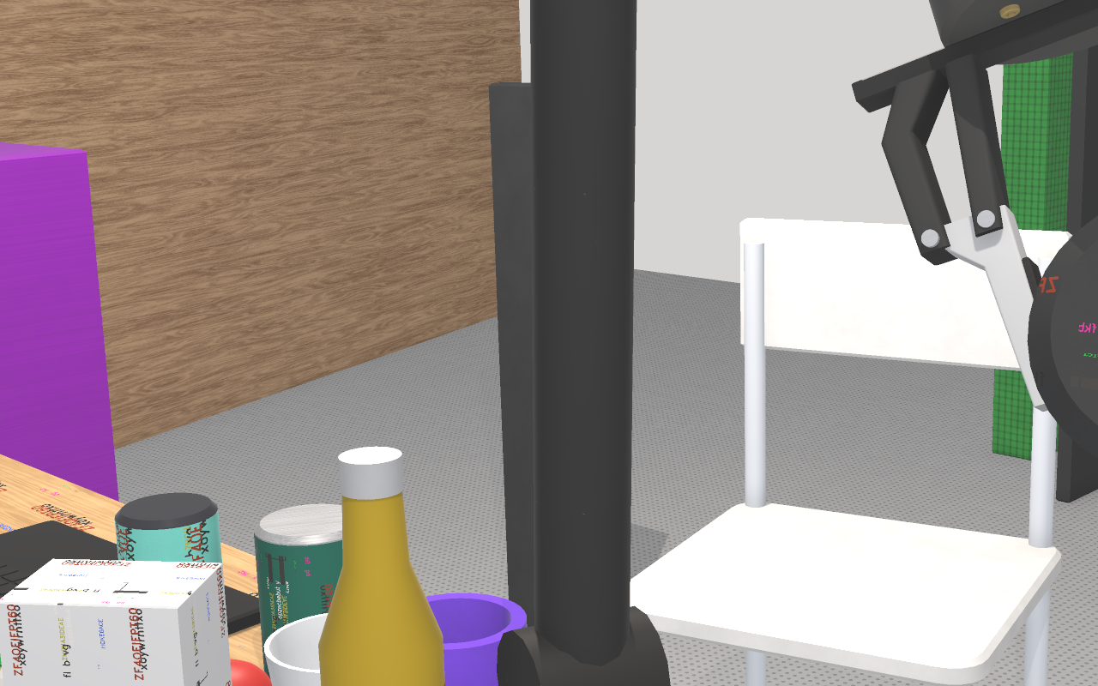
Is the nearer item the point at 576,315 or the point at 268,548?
the point at 576,315

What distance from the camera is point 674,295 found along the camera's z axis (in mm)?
6161

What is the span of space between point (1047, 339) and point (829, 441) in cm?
380.7

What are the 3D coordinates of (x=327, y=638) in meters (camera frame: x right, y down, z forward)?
(-0.105, 0.140, 0.747)

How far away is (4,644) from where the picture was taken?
764mm

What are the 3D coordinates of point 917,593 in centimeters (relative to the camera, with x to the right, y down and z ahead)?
(42.3, 28.8, 180.8)

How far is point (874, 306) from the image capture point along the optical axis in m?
2.001

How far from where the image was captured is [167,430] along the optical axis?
14.416 feet

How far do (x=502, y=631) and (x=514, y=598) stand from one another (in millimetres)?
1771

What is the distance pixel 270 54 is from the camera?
4.643 metres

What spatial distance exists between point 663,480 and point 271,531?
2.832m

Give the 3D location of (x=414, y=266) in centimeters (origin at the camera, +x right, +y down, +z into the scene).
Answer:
(-45.8, -26.2, 537.2)

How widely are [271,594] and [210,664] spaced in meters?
0.226

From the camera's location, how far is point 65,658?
0.761 m

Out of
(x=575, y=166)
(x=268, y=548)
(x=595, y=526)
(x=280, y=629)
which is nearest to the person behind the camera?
(x=575, y=166)

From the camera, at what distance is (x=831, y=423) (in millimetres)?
4260

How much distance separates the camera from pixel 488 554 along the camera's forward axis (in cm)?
333.0

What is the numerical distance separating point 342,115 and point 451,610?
4049 millimetres

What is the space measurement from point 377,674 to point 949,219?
408 millimetres

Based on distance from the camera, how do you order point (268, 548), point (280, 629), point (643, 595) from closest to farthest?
point (280, 629) < point (268, 548) < point (643, 595)

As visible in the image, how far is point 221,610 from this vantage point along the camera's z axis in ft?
2.638

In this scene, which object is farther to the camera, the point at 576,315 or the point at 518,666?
the point at 518,666

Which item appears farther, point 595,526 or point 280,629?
point 280,629
